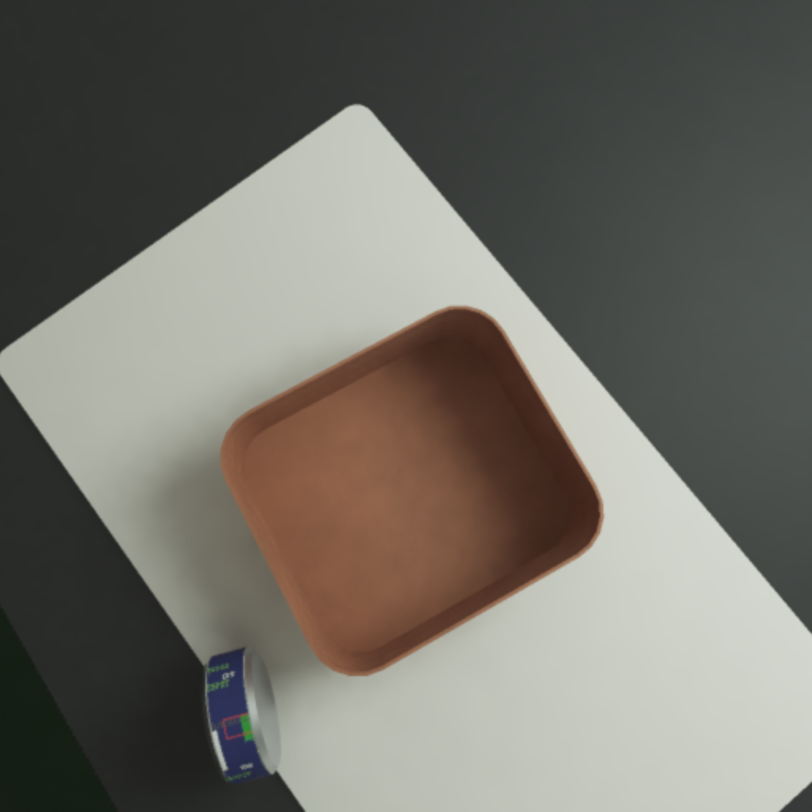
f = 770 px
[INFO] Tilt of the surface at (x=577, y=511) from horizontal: 90°
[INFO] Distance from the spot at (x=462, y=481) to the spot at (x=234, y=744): 25.0 cm
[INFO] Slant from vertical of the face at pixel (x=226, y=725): 87°
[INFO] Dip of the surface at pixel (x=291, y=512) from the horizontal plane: 0°
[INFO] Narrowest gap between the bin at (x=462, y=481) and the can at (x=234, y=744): 4.2 cm
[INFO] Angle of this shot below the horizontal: 81°
